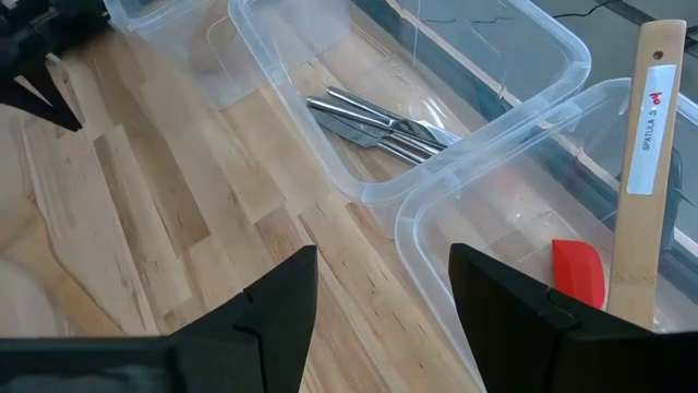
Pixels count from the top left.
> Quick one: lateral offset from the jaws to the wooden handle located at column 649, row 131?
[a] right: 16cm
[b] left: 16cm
[a] right: 16cm
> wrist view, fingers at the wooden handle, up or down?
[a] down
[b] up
[b] up
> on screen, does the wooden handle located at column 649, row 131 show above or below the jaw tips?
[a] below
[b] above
[b] above
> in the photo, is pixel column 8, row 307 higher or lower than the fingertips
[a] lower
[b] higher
[a] lower
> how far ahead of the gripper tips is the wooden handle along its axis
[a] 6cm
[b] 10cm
[b] 10cm
